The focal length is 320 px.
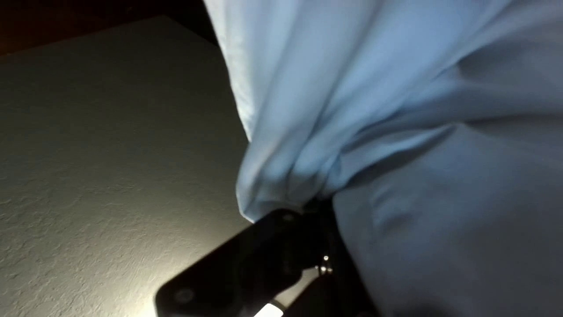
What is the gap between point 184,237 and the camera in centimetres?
108.0

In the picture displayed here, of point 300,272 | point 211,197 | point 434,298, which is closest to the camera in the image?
point 434,298

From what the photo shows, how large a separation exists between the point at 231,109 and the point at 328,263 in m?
1.70

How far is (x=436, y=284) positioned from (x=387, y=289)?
1.2cm

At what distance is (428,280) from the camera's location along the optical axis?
0.08 m

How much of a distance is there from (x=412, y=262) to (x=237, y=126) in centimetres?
161.1

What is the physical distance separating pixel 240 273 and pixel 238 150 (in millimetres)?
1462

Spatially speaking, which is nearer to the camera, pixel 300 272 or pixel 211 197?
pixel 300 272

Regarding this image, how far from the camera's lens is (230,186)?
1358 millimetres

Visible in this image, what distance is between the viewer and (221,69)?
1.99m

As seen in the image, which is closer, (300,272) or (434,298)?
(434,298)

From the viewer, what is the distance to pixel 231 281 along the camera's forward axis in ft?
0.29

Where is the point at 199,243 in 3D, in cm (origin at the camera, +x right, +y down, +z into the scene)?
(-28.7, 28.4, 109.8)

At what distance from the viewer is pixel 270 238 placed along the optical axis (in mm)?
107

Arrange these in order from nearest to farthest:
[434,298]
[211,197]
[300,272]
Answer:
[434,298] < [300,272] < [211,197]

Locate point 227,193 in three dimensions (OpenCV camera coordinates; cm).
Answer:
(-23.5, 13.6, 132.6)

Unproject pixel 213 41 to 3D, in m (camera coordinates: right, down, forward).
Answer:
(-0.473, -0.789, 2.145)

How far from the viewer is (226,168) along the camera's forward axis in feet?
4.64

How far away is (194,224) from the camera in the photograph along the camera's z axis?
1139mm

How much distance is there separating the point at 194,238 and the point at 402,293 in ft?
3.59

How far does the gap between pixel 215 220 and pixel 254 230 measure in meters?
1.14

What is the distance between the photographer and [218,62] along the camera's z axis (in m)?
2.02
